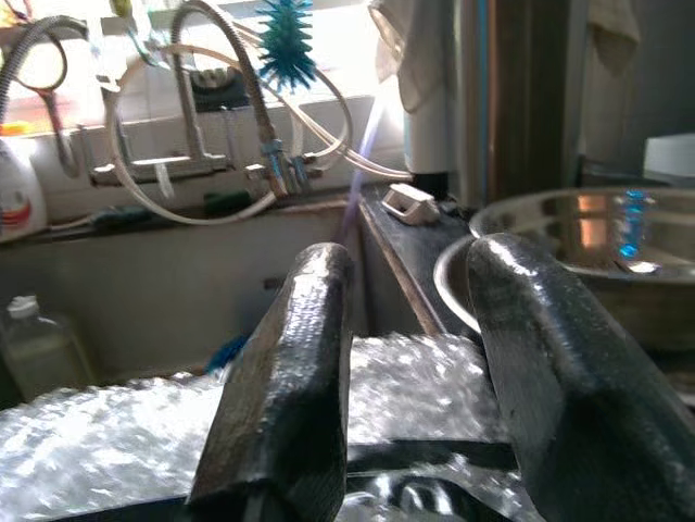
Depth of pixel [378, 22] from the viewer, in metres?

0.478

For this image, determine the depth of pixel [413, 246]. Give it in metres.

0.360

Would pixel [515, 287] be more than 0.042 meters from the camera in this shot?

yes

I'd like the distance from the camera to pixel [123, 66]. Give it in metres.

0.534

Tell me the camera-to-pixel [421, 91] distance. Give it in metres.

0.449

